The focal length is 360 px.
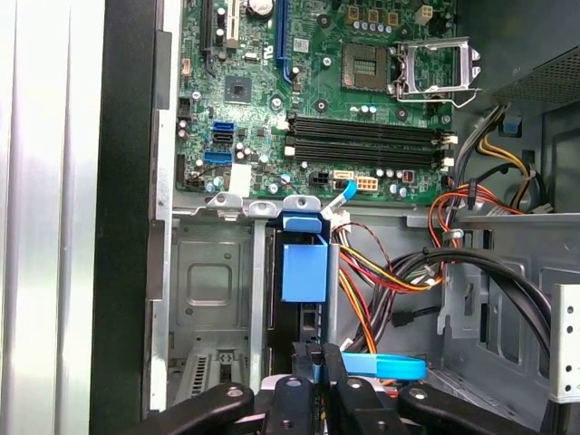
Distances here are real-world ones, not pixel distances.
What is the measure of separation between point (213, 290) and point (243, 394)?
0.693 ft

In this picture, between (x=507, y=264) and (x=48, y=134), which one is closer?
(x=507, y=264)

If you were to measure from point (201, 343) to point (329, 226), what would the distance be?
0.19 meters

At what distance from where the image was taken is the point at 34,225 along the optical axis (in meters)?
0.29

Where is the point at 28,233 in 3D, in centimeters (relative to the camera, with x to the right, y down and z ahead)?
(-21.3, 0.9, 28.8)

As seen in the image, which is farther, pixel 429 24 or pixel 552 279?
pixel 429 24

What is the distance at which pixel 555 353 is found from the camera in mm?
182

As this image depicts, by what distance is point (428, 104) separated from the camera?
324 mm

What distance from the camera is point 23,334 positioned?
0.943 ft

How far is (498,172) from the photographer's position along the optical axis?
13.67 inches

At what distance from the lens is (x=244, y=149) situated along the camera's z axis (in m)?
0.29

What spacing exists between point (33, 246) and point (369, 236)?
0.934 ft

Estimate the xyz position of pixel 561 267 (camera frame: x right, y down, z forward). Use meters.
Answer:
(0.165, 0.028, 0.215)

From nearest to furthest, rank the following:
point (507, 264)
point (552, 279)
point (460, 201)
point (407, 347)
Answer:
point (552, 279), point (507, 264), point (460, 201), point (407, 347)

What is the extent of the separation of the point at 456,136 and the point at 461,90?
0.04 m

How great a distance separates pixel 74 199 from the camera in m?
0.29

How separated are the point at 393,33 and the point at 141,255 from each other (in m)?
0.30

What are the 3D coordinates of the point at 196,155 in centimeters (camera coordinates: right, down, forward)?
(-7.6, -5.4, 29.0)

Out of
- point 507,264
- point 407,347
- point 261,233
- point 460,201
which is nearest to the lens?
point 261,233

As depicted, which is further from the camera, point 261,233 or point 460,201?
point 460,201

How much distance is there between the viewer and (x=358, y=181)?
30.5 centimetres

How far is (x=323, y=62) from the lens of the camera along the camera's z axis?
31.0 cm

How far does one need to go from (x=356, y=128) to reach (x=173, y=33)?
19.4cm
